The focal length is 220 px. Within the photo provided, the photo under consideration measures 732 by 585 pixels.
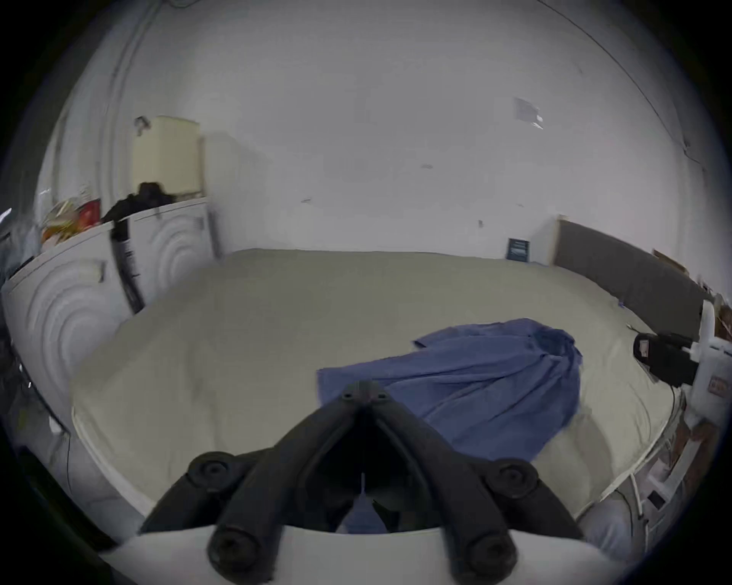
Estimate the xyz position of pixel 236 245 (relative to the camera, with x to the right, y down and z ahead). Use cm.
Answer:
(-81.0, -30.1, 117.6)

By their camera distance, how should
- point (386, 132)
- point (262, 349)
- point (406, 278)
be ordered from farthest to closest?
point (386, 132) > point (406, 278) > point (262, 349)

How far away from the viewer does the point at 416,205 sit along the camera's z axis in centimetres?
106.6

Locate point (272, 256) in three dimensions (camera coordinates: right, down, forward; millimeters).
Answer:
(-458, -179, 984)

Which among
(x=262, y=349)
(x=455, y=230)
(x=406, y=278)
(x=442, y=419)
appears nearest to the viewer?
(x=442, y=419)

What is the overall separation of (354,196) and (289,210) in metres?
0.37

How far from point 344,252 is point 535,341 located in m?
0.91

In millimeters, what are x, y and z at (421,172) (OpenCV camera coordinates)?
(287, -631, 988)

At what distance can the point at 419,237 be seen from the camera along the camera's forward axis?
114.0cm

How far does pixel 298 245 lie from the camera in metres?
1.18

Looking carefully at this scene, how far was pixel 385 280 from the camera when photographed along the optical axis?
2.392 ft

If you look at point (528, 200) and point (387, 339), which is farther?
point (528, 200)

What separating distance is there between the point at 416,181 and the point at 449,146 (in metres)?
0.28

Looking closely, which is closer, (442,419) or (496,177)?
(442,419)

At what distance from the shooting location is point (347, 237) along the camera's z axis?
1.15 metres

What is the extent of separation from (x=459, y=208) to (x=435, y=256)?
0.32m

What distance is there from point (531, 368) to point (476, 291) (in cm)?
37.2

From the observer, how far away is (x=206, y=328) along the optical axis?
0.43m

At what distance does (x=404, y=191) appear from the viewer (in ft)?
3.40

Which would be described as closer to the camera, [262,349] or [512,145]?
[262,349]

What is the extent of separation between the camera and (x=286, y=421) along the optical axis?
25.7cm

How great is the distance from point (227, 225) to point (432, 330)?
1.31 metres

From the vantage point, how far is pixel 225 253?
120.1 centimetres
